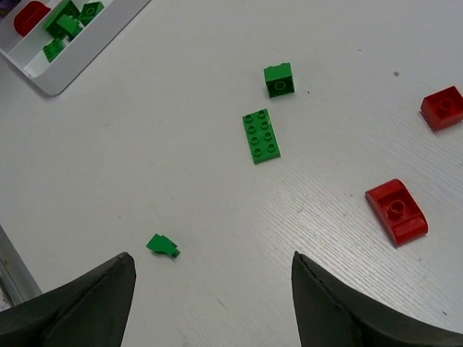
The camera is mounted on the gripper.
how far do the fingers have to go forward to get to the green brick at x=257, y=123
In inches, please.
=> Roughly 11.1 inches ahead of the tips.
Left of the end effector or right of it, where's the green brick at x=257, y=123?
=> Confirmed: right.
